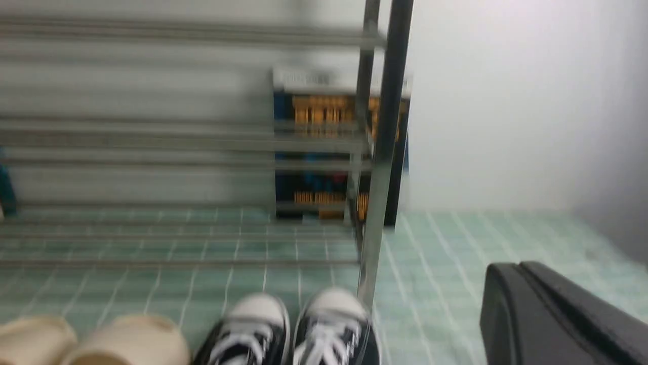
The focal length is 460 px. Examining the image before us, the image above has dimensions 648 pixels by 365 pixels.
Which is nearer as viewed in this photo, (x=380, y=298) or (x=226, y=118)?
(x=380, y=298)

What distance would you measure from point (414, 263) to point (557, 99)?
38.5 cm

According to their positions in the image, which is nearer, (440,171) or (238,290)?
(238,290)

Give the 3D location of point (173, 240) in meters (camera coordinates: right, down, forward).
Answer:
(-0.238, 0.086, 0.726)

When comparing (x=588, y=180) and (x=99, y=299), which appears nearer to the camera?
(x=99, y=299)

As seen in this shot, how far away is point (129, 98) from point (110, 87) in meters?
0.030

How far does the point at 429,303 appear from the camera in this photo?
59.6cm

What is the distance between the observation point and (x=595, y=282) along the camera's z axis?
26.13 inches

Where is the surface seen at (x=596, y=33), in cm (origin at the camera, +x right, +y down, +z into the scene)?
(43.8, -24.6, 74.2)

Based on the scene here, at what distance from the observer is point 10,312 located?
565 mm

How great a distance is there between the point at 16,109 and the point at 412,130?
0.631 m

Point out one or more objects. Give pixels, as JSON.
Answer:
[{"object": "shoe rack", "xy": [377, 202]}, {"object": "checked cloth", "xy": [445, 254]}]

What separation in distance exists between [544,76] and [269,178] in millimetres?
491

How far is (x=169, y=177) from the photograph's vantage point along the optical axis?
787 mm

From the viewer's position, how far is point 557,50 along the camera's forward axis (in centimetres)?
74.7

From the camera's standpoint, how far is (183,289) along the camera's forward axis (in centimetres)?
60.9

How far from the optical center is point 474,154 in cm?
81.5

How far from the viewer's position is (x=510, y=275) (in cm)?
10.7
